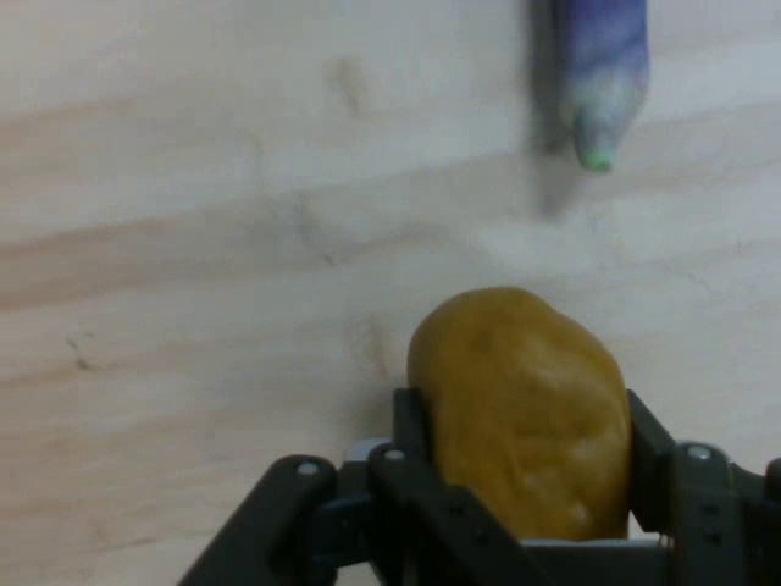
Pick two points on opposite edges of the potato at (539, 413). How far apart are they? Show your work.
True span ≈ 4.2 cm
Opposite edges: (430, 413), (629, 413)
Span in pixels = 629 - 430 = 199 px
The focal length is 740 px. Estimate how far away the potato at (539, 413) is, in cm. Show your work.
Depth = focal length × true span / span in pixels = 740 × 4.2 / 199 = 15.6 cm
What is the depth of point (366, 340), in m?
0.255
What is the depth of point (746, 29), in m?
0.265
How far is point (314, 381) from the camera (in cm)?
25.4
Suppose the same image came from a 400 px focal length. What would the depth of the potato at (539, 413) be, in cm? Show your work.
Depth = focal length × true span / span in pixels = 400 × 4.2 / 199 = 8.4 cm
